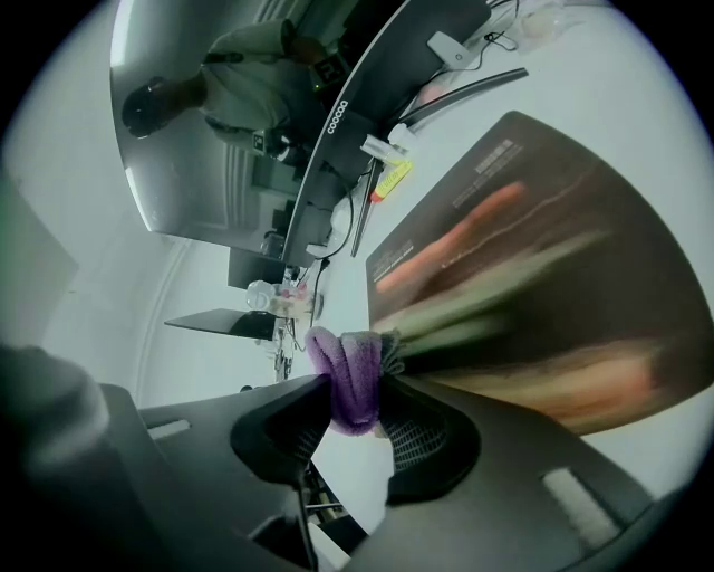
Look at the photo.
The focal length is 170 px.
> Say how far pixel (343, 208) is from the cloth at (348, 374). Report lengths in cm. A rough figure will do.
About 31 centimetres.
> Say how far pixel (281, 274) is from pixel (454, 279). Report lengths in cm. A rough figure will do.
About 106 centimetres.
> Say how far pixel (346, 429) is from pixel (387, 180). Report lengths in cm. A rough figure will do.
About 28 centimetres.
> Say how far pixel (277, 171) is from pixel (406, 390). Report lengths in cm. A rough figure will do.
About 29 centimetres.
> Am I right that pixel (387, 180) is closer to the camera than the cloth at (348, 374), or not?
no
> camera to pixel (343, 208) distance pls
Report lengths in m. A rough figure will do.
Its depth is about 0.32 metres.
